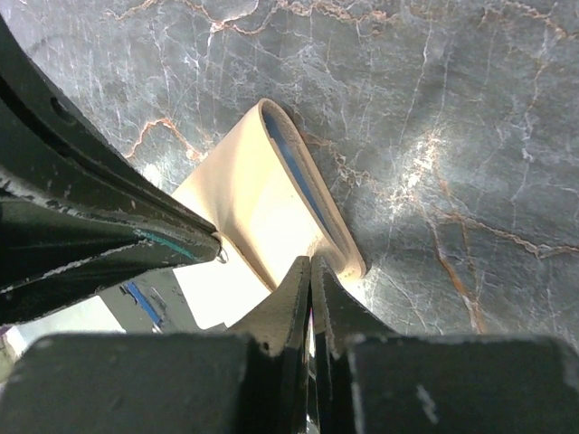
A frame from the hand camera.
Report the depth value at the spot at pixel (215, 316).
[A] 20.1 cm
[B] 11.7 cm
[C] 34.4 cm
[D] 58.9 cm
A
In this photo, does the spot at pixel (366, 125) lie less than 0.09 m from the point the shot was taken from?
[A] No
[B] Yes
A
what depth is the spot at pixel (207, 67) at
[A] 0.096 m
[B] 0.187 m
B
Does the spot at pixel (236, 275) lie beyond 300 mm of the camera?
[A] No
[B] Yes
A
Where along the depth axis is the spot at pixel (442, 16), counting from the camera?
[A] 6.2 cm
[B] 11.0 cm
B
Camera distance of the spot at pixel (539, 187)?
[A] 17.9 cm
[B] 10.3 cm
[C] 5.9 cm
B
